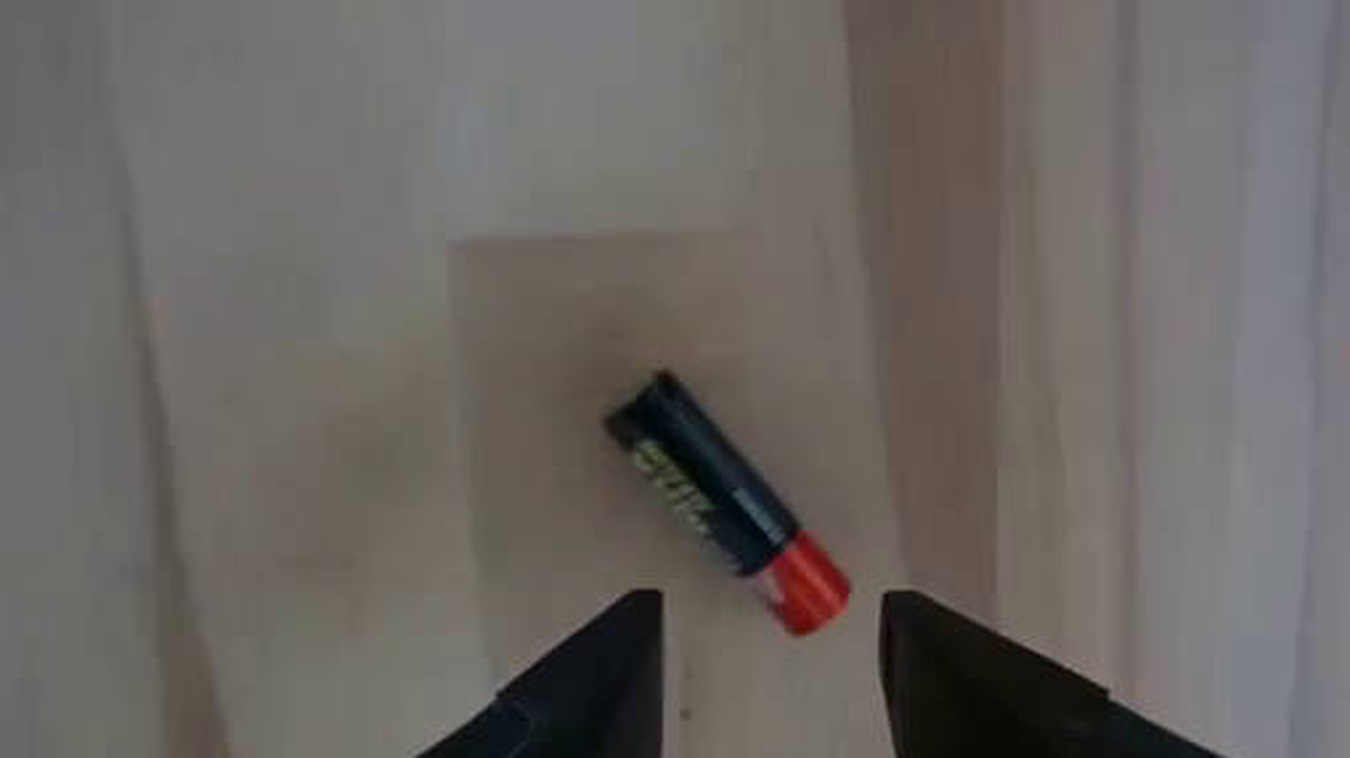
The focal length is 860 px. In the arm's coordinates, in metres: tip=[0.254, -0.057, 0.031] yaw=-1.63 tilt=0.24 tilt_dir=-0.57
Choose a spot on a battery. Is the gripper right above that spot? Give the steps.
Battery: at (664, 433)
Where the gripper would land: (733, 574)
Gap right in the image ≈ -0.010 m
Gap up in the image ≈ 0.021 m
Image right, in the arm's axes = (cos(yaw), sin(yaw)) = (cos(-1.63), sin(-1.63)) = (-0.059, -0.998)
Image up, in the arm's axes = (-sin(yaw), cos(yaw)) = (0.998, -0.059)
Move = gap right × image right + gap up × image up = -0.010 × (-0.059, -0.998) + 0.021 × (0.998, -0.059) = (0.022, 0.009) m
New position = tip + move = (0.254, -0.057) + (0.022, 0.009) = (0.276, -0.048) m
Distance to move = √(0.022² + 0.009²) = 0.024 m
Lined up (within 0.02 m)? 0.024 ≥ 0.02, so no
